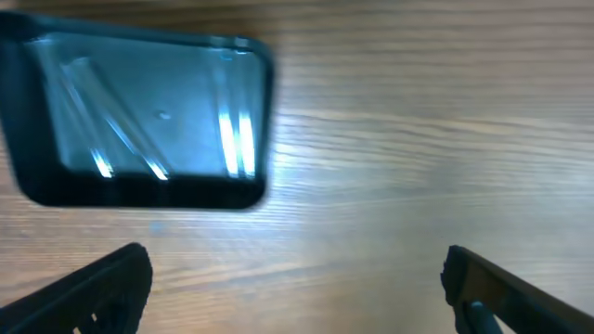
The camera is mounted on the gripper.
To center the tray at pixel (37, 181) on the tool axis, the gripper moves 204 millimetres to the left and 46 millimetres down.
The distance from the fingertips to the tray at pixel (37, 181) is 245 millimetres.
